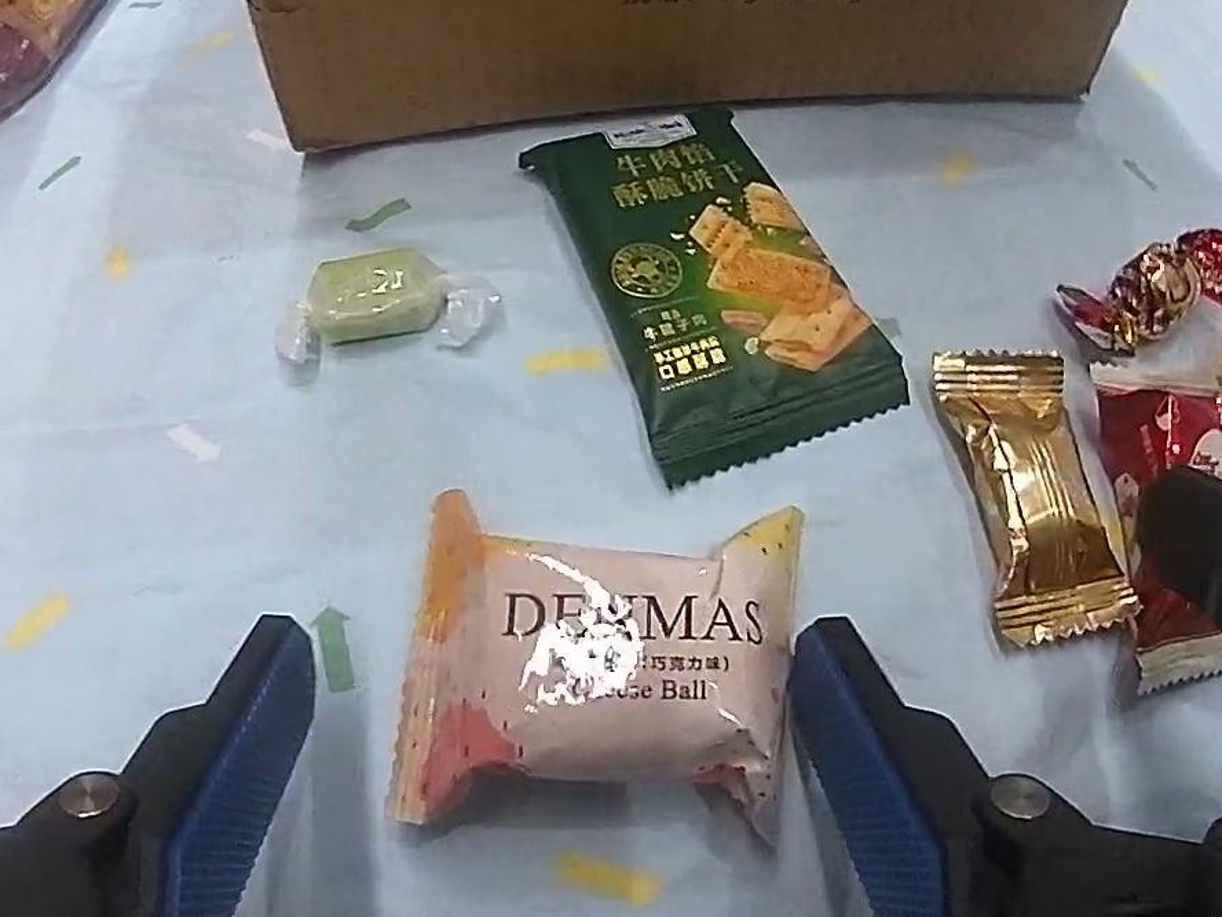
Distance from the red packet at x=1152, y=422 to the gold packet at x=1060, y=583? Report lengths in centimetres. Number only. 3.9
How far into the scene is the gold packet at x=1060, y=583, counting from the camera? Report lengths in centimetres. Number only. 12.6
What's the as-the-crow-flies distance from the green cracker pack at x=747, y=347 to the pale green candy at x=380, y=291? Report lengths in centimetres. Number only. 7.3
